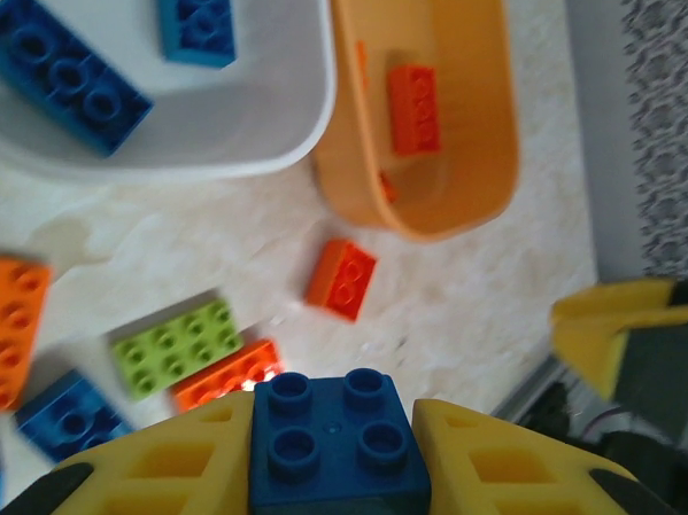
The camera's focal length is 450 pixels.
Operator: depth from camera for the spot at pixel (308, 53)
I need it in millimeters.
Robot: 228 millimeters.
Operator: Which of the two, the dark-blue studded brick at (331, 441) or the spot at pixel (505, 310), is further from the camera?
Robot: The spot at pixel (505, 310).
Operator: From this vantage point, how far off is the spot at pixel (511, 387)? I need it in millimeters.
Robot: 479 millimeters.
Operator: between the spot at pixel (675, 229) and the spot at pixel (227, 211) which is further from camera
Robot: The spot at pixel (675, 229).
Operator: the camera and the spot at pixel (561, 190) less than 740 millimeters apart? (yes/no)
Robot: Yes.
